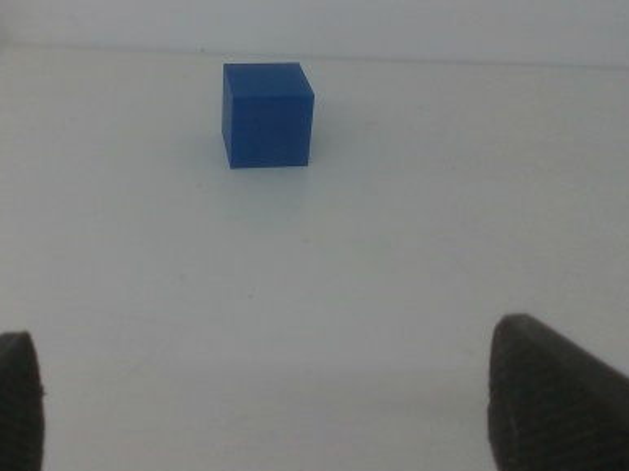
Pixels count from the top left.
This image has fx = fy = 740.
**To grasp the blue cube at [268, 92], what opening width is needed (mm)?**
54 millimeters.

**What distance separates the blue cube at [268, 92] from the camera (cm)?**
44.7 centimeters.

